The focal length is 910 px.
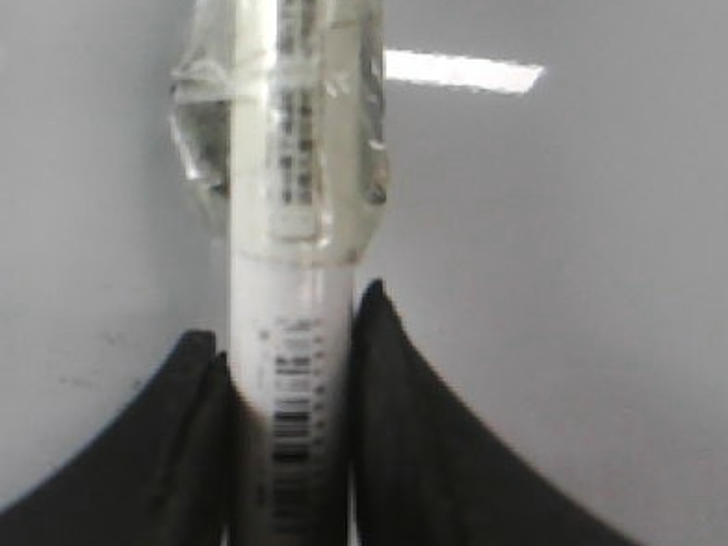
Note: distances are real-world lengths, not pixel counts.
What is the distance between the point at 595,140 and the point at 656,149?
10mm

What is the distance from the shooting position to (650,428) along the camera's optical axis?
157 mm

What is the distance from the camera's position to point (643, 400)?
156 mm

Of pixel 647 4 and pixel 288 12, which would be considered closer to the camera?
pixel 288 12

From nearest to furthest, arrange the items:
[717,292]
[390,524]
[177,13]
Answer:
[390,524] < [177,13] < [717,292]

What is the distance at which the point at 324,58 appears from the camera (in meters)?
0.11

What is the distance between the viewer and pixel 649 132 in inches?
5.84

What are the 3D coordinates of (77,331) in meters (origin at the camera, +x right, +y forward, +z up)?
(-0.043, 0.135, -0.009)

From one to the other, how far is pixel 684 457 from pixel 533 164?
56mm

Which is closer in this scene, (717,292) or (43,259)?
(43,259)

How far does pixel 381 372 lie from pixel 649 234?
0.208 ft

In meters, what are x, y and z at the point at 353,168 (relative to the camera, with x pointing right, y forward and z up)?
(-0.001, 0.113, 0.013)

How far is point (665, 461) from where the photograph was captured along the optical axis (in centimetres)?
15.9

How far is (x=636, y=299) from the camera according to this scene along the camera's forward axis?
153mm

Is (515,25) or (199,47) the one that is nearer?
(199,47)

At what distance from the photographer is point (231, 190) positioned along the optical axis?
0.378ft

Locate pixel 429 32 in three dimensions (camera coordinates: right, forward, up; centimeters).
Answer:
(1.0, 13.8, 3.7)

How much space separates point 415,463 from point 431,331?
5.7cm

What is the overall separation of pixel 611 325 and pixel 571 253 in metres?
0.01

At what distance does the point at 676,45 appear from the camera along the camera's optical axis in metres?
0.15

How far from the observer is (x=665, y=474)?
159 mm

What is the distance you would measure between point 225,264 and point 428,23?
0.159 ft

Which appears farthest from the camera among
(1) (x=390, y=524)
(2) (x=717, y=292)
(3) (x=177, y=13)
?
(2) (x=717, y=292)
